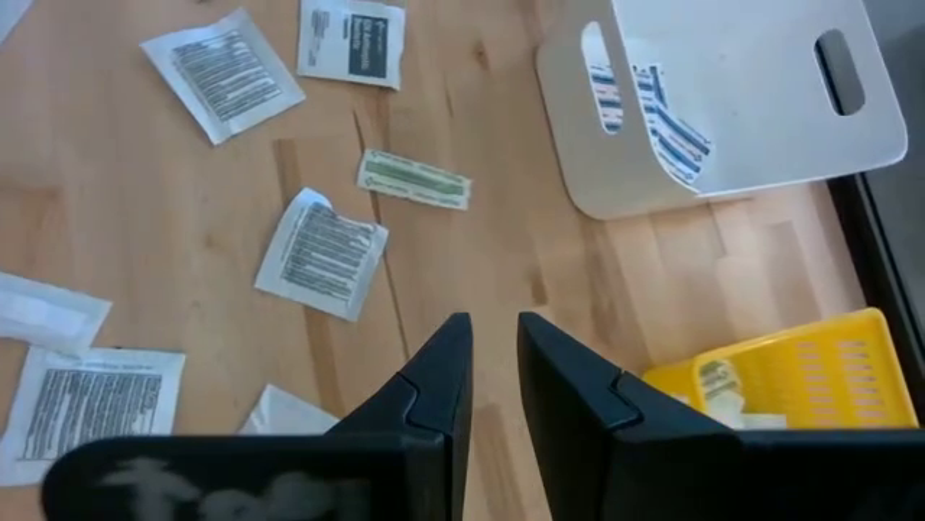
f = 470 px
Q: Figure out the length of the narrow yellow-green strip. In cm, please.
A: 6.2 cm
